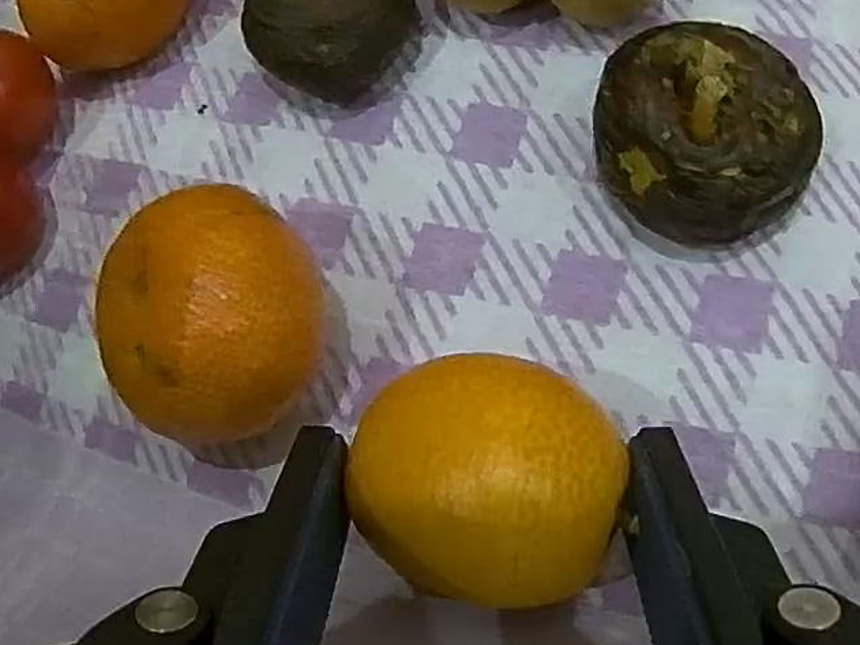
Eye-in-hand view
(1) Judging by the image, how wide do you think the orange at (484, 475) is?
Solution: 1.4 in
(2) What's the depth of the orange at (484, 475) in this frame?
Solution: 4.0 in
